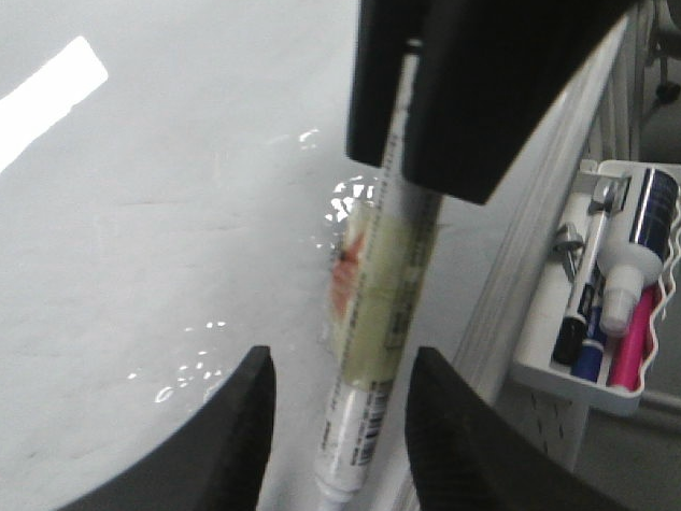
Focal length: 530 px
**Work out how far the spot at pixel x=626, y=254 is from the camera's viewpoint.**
~0.381 meters

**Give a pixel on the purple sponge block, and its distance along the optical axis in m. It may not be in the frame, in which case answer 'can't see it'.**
can't see it

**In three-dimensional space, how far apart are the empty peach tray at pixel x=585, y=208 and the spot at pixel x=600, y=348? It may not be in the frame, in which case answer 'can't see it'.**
can't see it

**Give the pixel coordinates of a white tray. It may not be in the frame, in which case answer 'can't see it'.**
x=535, y=369

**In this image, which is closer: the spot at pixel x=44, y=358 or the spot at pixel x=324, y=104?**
the spot at pixel x=44, y=358

